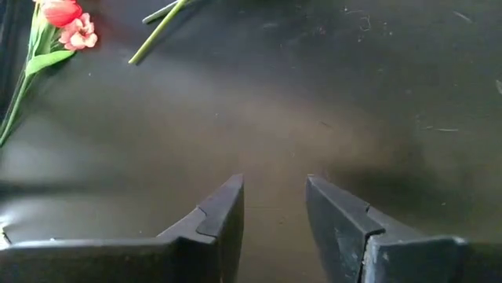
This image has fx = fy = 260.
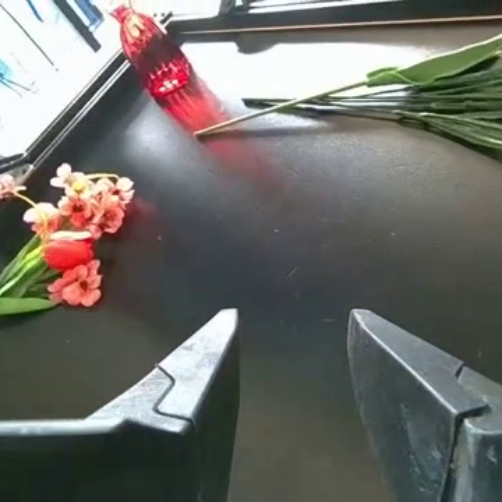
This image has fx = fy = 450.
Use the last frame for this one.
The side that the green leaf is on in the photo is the right.
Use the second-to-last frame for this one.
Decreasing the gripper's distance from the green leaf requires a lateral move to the left.
